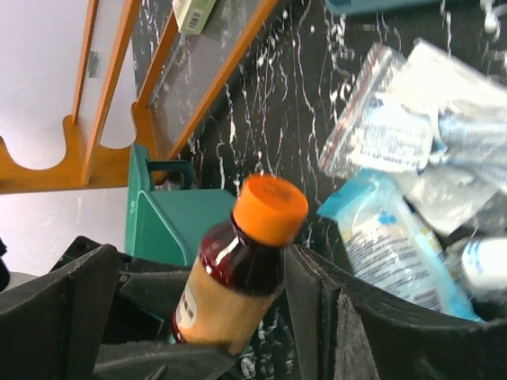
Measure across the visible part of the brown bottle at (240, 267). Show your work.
True span ~ 8.6 cm
Endpoints: (212, 344), (274, 177)
Apparent span = sqrt((274 - 212)**2 + (344 - 177)**2) = 178 px
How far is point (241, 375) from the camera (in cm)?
51.1
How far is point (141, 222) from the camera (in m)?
0.471
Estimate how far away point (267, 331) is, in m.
0.447
